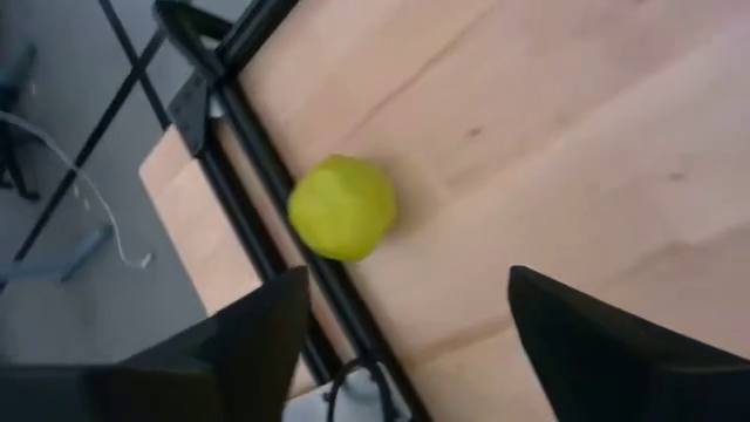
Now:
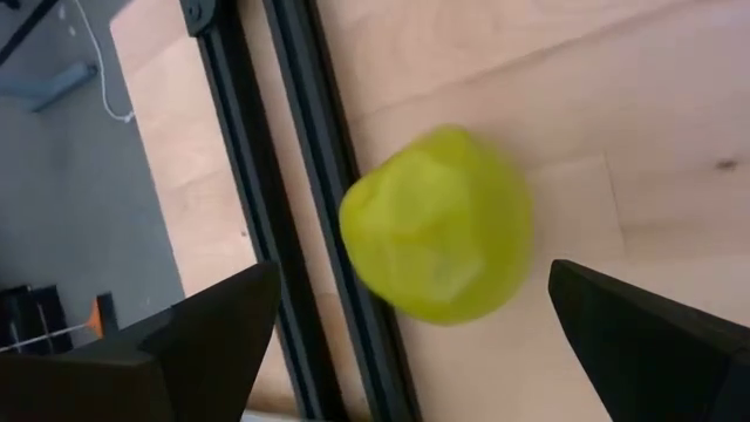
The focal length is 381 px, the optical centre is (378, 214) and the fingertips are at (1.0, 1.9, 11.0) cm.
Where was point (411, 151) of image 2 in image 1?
[313, 170]
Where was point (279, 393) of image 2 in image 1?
[306, 383]
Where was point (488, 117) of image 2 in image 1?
[364, 149]
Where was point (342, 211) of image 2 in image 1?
[289, 210]
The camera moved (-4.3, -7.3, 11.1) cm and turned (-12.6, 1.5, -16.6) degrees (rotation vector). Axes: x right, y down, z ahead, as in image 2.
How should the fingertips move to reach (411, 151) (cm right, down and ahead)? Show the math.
In image 1: (313, 170)
Lens distortion: small
Without the rotation = (313, 170) rotated by (12.6, -1.5, 16.6) degrees = (328, 62)
Shift in y = 62 − 151 = -89 px
Pixels from centre = 62 − 214 = -152 px
Depth = (focal length × move down − pixels from centre × move ahead) / shift = (381 × (-7.3) − (-152) × 11.1) / (-89) = (-2781.3 − (-1687.2)) / (-89) = -1094.1 / (-89) = 12.3 cm
Right of the camera = (x − centre x) × depth / focal length = (411 − 378) × 12.3 / 381 = 1.1 cm
Down from the camera = (y − centre y) × depth / focal length = (151 − 214) × 12.3 / 381 = -2.0 cm
Offset = (right, down, depth) − fingertips = (1.1, -2.0, 12.3) − (1.0, 1.9, 11.0) = (0.1, -3.9, 1.3) cm
Between the fingers? no
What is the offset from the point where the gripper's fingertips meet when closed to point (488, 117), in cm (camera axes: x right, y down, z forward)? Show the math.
In image 1: (364, 149)
Lens distortion: small
Without the rotation = (364, 149) rotated by (12.6, -1.5, 16.6) degrees = (386, 56)
Shift in x = 386 − 488 = -102 px
Pixels from centre = 386 − 378 = 8 px
Depth = (focal length × move right − pixels from centre × move ahead) / shift = (381 × (-4.3) − 8 × 11.1) / (-102) = (-1638.3 − 88.8) / (-102) = -1727.1 / (-102) = 16.9 cm
Right of the camera = (x − centre x) × depth / focal length = (488 − 378) × 16.9 / 381 = 4.9 cm
Down from the camera = (y − centre y) × depth / focal length = (117 − 214) × 16.9 / 381 = -4.3 cm
Offset = (right, down, depth) − fingertips = (4.9, -4.3, 16.9) − (1.0, 1.9, 11.0) = (3.9, -6.2, 5.9) cm
Between the fingers? no
